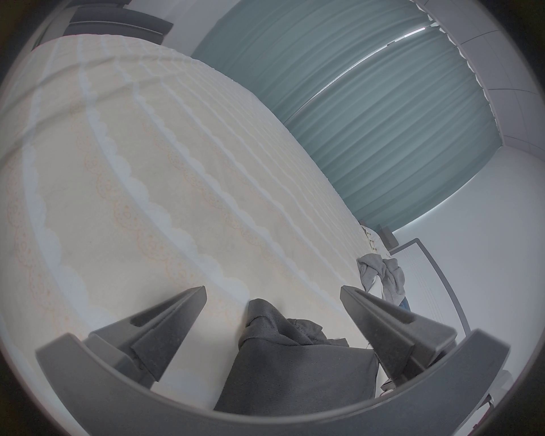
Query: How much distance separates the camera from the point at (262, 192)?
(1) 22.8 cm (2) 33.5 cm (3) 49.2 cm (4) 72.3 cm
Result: 1
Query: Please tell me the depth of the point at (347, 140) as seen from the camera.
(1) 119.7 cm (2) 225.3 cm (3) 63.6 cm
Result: 1
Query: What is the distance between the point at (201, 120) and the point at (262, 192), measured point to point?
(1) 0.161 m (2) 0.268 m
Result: 1
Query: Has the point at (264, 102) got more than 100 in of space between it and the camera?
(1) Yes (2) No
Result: 2
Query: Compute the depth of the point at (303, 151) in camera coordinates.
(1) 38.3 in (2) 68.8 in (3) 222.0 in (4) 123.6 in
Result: 1
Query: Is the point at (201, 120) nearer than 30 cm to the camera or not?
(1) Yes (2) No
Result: 1
